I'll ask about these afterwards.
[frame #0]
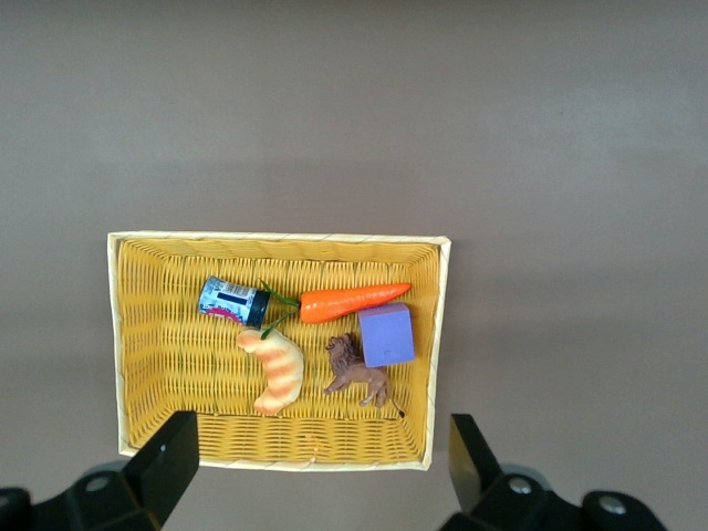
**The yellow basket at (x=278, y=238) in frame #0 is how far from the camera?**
Approx. 477 mm.

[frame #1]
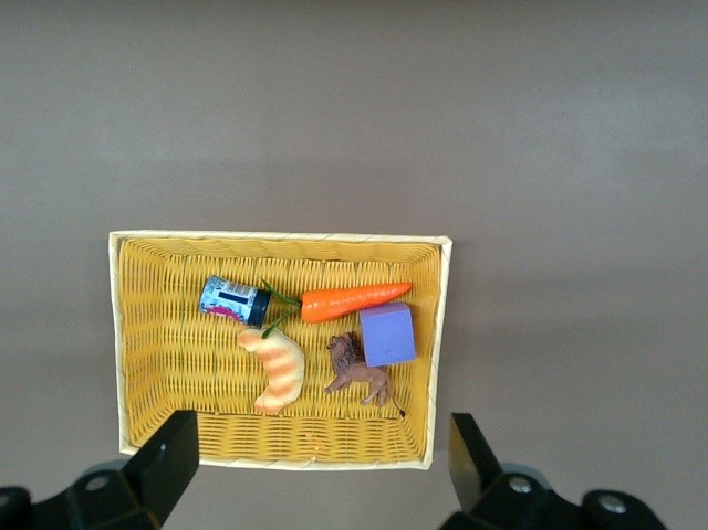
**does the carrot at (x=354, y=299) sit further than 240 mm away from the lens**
Yes.

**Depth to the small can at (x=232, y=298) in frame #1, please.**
Approx. 510 mm.

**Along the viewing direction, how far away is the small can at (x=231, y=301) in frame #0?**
Approx. 510 mm.

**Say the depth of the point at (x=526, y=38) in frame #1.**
Approx. 517 mm.

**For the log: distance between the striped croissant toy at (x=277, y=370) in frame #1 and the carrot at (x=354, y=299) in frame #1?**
Approx. 131 mm.

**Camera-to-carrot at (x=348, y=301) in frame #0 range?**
Approx. 530 mm.

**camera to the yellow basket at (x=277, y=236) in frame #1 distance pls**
Approx. 477 mm.

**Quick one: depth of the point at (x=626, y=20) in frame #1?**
Approx. 516 mm.

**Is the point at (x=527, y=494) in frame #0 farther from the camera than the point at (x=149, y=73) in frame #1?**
No.

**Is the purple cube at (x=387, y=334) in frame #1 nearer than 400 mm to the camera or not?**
No.

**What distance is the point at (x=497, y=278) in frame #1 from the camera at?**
Approx. 561 mm.

